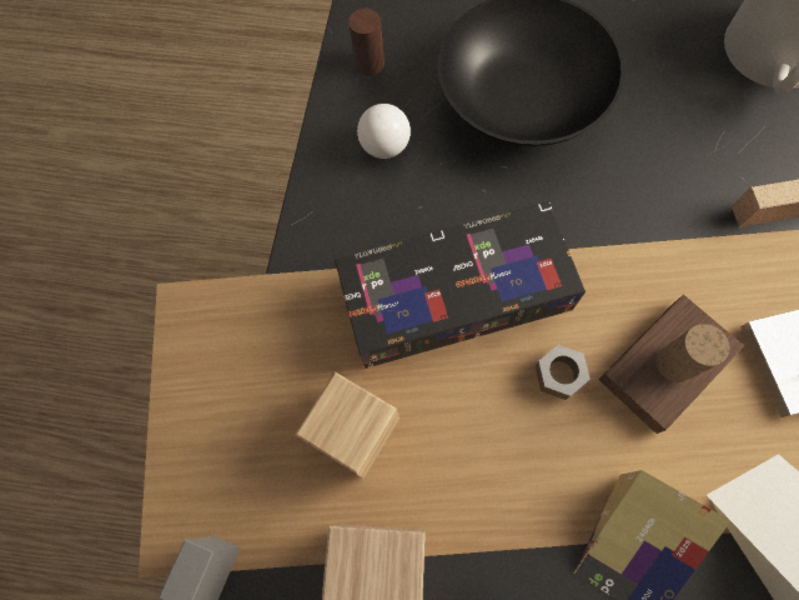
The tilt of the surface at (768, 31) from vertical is 0 deg.
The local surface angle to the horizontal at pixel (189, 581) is 0 deg.
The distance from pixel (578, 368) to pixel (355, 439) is 164 millimetres.
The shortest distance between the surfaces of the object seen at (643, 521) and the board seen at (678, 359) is 38 millimetres.
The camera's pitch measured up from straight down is 19 deg.
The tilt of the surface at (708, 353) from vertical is 90 deg.
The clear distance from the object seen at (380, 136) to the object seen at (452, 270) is 86 millimetres.
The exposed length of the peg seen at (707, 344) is 50 millimetres.
